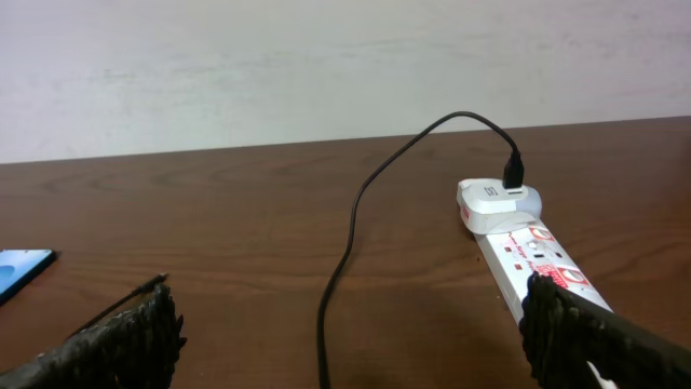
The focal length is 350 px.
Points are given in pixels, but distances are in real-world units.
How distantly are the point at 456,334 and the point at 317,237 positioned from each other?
17.9 centimetres

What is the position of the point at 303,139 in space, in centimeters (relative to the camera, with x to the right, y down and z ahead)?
(-6.8, -9.5, 62.6)

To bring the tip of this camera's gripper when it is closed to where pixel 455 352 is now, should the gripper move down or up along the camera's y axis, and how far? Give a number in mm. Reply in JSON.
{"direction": "down", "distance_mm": 84}

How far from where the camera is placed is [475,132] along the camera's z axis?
594 millimetres

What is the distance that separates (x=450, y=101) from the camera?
0.590m

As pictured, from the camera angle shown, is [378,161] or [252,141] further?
[252,141]

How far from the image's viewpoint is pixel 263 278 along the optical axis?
1.136 feet

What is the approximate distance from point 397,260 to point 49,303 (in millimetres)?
352

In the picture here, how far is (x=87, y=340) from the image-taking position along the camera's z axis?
0.225 ft

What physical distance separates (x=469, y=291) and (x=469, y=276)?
1.9 cm

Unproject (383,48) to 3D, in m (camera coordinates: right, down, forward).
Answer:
(0.065, -0.228, 0.550)

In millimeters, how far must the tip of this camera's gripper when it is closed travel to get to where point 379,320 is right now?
211

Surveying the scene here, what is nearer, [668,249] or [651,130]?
[668,249]

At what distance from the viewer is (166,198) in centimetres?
50.5

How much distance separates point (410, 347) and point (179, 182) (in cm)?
43.4

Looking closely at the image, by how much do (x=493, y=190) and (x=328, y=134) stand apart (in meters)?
0.347

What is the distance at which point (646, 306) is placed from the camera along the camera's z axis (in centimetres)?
27.6

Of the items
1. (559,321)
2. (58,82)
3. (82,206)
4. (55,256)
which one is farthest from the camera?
(58,82)

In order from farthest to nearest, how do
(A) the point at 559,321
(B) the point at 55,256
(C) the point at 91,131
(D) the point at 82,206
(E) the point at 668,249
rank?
(C) the point at 91,131 → (D) the point at 82,206 → (B) the point at 55,256 → (E) the point at 668,249 → (A) the point at 559,321

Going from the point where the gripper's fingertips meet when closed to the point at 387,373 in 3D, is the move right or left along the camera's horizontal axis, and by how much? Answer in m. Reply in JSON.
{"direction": "right", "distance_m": 0.032}

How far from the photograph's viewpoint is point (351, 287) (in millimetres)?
325

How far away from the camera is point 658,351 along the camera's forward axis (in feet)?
0.192

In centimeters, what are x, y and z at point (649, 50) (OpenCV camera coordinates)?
(47.4, -22.0, 53.6)

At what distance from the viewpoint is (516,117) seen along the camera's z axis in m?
0.600

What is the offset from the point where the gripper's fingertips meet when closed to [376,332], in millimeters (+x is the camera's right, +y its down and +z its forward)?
(28, 77, 187)

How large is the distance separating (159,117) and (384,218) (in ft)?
1.475

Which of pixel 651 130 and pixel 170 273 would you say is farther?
pixel 651 130
